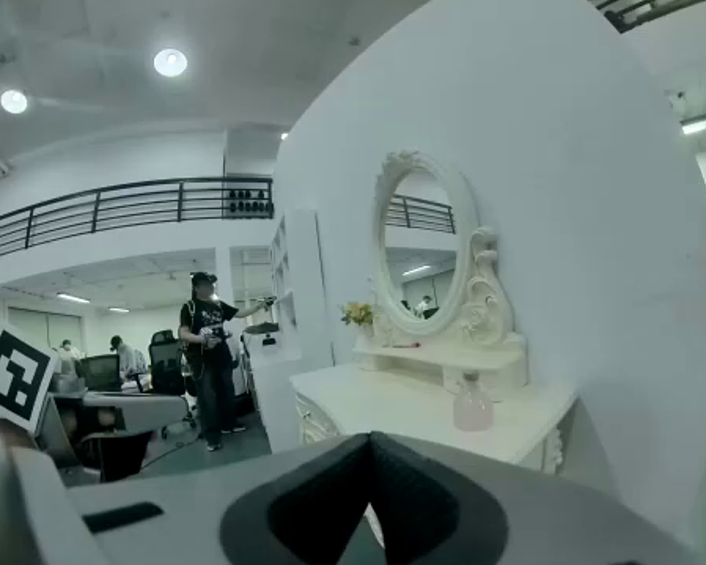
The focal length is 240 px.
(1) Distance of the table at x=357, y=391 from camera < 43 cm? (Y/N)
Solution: N
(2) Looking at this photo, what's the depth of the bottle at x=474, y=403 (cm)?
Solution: around 34.8 cm
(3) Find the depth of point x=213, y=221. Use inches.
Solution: around 130.6 in
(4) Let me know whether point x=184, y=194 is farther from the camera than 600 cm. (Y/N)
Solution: N
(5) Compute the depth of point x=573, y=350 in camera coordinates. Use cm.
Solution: around 38.7 cm
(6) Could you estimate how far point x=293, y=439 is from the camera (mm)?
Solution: around 1438 mm
